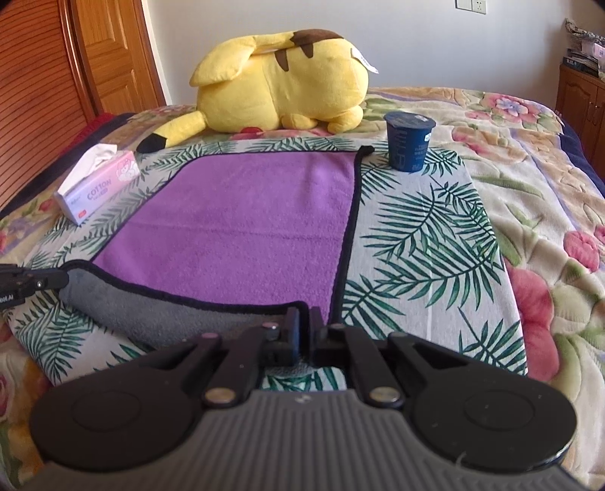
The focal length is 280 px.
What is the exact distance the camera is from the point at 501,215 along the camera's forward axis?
0.928 feet

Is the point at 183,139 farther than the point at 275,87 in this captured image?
Yes

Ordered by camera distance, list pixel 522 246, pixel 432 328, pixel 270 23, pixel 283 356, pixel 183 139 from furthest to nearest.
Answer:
pixel 270 23 > pixel 183 139 > pixel 522 246 > pixel 432 328 > pixel 283 356

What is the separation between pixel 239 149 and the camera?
1.435ft

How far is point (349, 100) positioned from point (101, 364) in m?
0.54

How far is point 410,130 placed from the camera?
0.29m

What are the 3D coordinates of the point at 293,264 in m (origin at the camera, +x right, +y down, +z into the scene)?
(-0.008, 0.014, 0.231)

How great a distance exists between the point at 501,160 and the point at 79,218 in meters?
0.71

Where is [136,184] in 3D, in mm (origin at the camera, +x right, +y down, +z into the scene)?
(-281, -105, 402)

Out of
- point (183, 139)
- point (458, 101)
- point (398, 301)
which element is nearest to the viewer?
point (398, 301)

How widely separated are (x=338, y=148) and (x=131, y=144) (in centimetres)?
56.2

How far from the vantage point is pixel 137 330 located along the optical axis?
0.559 ft

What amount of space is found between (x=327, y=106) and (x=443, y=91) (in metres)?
0.40

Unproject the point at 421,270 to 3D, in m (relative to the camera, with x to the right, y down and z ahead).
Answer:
(0.097, 0.019, 0.216)

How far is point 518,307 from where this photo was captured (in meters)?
0.19

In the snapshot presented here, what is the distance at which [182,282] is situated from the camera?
22.8cm

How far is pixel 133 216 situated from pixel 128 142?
459 millimetres

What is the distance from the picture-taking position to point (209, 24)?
117.6cm

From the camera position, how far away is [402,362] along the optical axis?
0.235 feet

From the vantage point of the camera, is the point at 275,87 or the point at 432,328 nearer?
the point at 432,328

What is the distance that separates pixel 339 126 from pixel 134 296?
1.534 ft

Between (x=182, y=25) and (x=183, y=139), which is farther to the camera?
(x=182, y=25)

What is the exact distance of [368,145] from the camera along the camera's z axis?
394 mm
